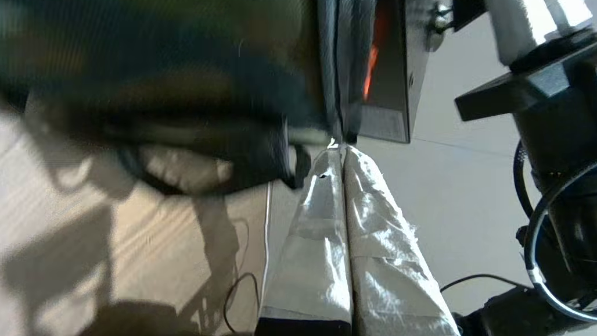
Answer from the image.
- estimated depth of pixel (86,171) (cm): 39.3
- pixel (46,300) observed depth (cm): 36.4
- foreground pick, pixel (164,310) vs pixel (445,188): pixel (164,310)
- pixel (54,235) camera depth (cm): 36.4
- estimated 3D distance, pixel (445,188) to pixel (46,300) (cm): 78.5
